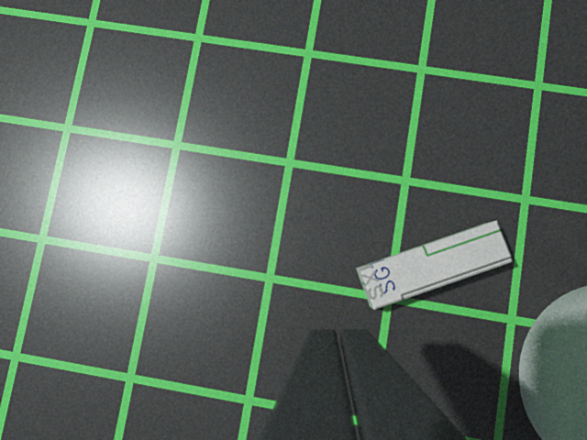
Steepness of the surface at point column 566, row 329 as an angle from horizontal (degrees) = 84
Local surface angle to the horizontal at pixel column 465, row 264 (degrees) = 0
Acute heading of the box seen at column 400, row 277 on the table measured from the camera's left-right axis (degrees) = 19
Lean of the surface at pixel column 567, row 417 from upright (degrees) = 5
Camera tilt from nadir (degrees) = 7
